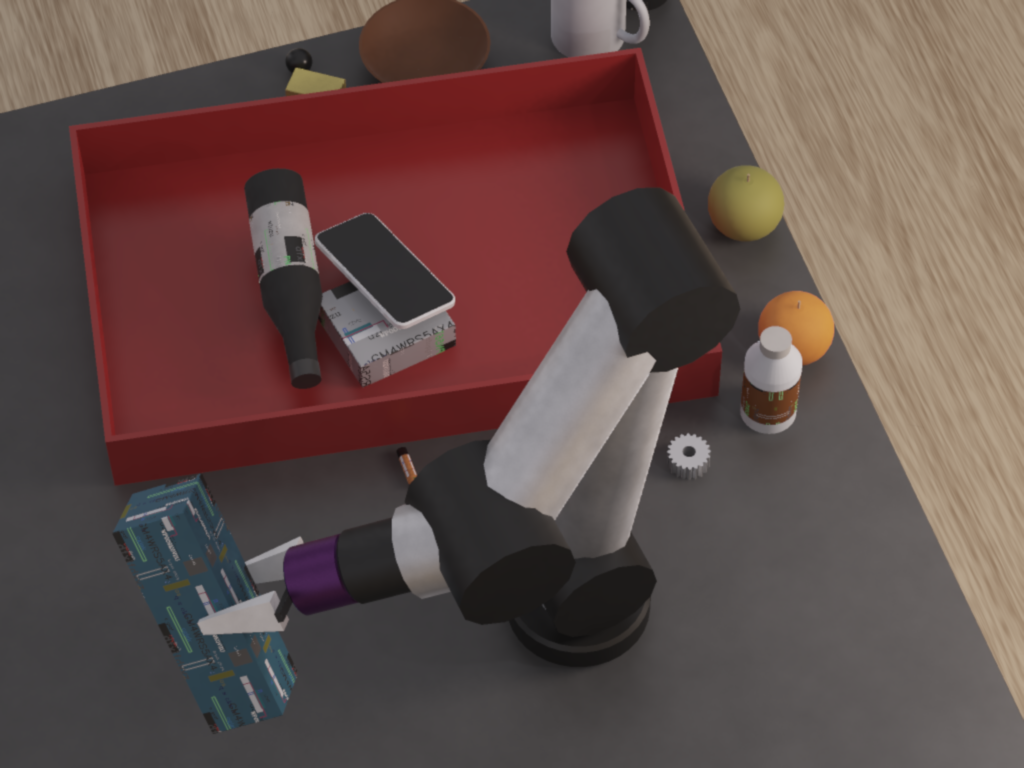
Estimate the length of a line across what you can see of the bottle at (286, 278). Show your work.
True span: about 5.9 cm
Edge pixels: (259, 283), (318, 273)
Span in pixels = sqrt((318 - 259)^2 + (283 - 273)^2) = 60 px
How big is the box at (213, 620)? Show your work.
True span: about 21.9 cm
Edge pixels: (150, 489), (262, 720)
Span in pixels = sqrt((262 - 150)^2 + (720 - 489)^2) = 257 px
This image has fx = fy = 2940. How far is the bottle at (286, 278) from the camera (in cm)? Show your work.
Depth = focal length * true span / span in pixels = 2940 * 5.9 / 60 = 289.1 cm
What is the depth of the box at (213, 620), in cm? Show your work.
Depth = focal length * true span / span in pixels = 2940 * 21.9 / 257 = 250.5 cm
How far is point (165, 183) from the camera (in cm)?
307.1
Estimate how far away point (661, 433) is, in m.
2.887
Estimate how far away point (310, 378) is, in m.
2.867
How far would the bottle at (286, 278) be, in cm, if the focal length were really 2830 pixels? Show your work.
Depth = focal length * true span / span in pixels = 2830 * 5.9 / 60 = 278.3 cm
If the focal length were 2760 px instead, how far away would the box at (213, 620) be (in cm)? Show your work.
Depth = focal length * true span / span in pixels = 2760 * 21.9 / 257 = 235.2 cm
